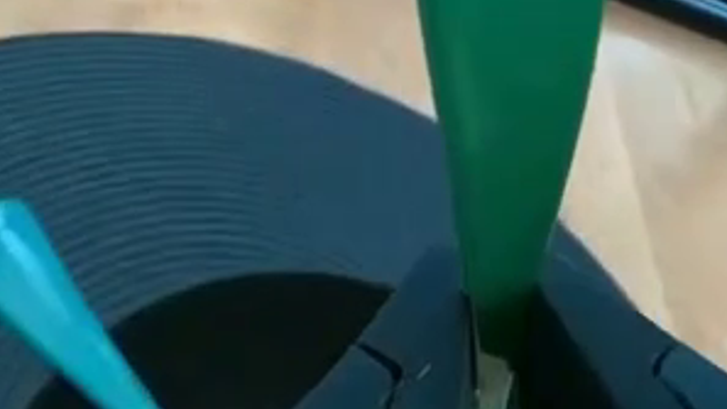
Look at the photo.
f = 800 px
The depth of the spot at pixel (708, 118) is 49.0 centimetres.
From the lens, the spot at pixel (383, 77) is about 40.1 centimetres away.
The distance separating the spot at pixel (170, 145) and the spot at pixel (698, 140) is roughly 31.8 centimetres.
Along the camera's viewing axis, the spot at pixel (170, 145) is 31.9 centimetres out.
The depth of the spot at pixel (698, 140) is 46.8 centimetres.
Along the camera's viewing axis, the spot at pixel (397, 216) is 33.7 centimetres out.
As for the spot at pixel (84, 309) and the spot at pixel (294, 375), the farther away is the spot at pixel (294, 375).
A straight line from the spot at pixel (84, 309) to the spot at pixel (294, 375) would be 6.5 centimetres long.
